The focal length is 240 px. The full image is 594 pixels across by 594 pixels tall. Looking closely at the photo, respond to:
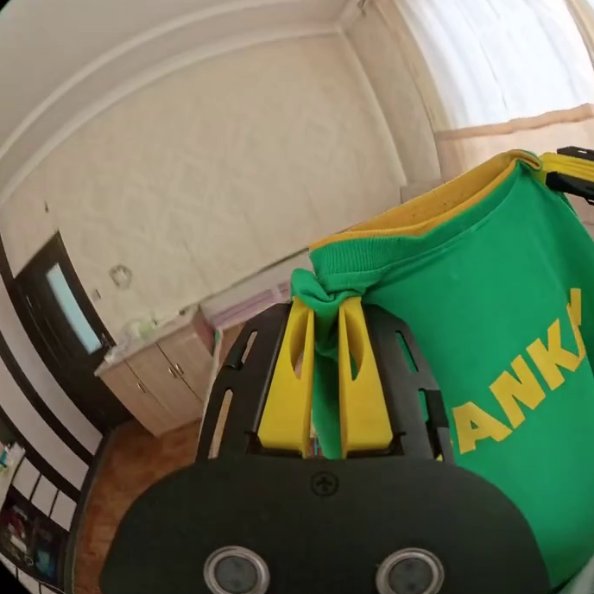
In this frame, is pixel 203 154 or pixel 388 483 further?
pixel 203 154

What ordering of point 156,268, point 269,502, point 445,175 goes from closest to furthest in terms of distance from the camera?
point 269,502
point 445,175
point 156,268

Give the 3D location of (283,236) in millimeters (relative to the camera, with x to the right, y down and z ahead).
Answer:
(-127, -539, 2163)

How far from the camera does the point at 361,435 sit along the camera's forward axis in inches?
2.42

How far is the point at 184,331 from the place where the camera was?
1816 mm

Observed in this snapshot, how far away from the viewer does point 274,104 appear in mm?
1740

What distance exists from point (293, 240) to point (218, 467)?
2212 mm

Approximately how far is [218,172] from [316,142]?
35.49 inches

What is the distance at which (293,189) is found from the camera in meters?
2.046

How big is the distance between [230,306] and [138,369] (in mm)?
1010

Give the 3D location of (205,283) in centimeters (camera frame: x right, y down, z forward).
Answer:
(-82.9, -12.0, 214.7)

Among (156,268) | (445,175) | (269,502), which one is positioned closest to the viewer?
(269,502)

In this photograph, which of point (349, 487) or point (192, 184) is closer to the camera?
point (349, 487)

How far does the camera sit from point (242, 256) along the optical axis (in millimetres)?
2142

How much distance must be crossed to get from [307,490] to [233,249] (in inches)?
86.02

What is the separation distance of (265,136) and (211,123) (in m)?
0.481

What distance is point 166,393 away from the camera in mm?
1936

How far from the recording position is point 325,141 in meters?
1.942

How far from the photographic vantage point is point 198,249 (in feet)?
6.675

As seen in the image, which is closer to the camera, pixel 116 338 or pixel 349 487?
pixel 349 487

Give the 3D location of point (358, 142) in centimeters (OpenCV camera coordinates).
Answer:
(54.7, -148.0, 199.3)

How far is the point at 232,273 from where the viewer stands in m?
2.171

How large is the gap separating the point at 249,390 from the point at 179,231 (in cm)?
220.6
